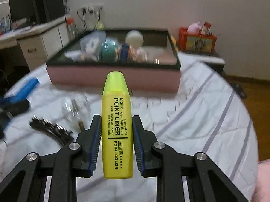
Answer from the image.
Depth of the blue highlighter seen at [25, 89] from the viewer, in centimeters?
That's 15.8 cm.
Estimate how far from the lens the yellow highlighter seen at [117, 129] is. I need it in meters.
It's about 0.103 m away.
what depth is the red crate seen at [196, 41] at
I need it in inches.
It's 40.4 in away.
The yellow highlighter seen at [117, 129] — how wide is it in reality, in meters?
About 0.023 m, judging by the image.
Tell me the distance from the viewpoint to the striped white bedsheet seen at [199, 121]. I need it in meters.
Its depth is about 0.186 m.
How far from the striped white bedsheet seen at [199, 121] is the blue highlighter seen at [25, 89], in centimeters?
Just about 25.2 cm.
